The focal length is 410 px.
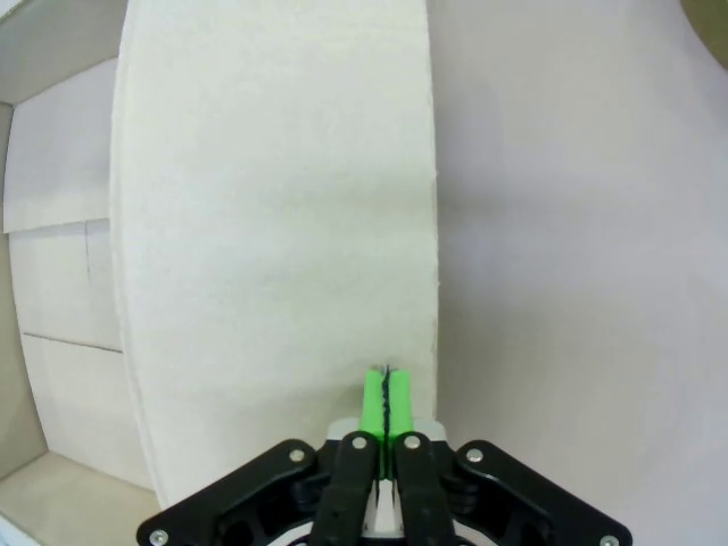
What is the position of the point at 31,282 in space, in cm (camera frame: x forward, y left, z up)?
(26.7, 28.9, 0.0)

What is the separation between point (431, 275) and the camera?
0.133m

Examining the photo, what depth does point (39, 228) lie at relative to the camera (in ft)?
0.844

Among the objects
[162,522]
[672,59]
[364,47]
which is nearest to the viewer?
[162,522]

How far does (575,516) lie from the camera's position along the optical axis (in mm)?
72

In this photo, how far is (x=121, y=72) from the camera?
0.122 meters

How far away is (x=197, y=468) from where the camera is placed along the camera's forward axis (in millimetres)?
144

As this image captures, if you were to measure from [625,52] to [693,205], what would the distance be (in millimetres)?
100

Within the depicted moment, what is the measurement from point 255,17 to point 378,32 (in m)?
0.044

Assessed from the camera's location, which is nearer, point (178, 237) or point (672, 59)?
point (178, 237)

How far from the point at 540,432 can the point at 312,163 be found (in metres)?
0.201

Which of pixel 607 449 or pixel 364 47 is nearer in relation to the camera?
pixel 364 47

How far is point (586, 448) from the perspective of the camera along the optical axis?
214 mm

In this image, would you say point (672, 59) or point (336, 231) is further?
point (672, 59)

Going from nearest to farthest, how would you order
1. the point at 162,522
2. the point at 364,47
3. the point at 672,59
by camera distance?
the point at 162,522, the point at 364,47, the point at 672,59

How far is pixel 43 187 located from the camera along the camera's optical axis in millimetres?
251

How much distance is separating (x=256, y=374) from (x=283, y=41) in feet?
0.385

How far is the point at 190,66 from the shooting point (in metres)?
0.121

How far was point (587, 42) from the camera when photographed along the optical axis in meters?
0.182

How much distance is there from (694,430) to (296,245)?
28.4 cm

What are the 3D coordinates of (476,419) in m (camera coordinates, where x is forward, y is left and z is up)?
(0.223, -0.066, -0.080)

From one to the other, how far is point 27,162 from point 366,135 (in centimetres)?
32.1

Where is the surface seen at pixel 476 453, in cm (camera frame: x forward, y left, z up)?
(10.0, -3.0, -4.6)
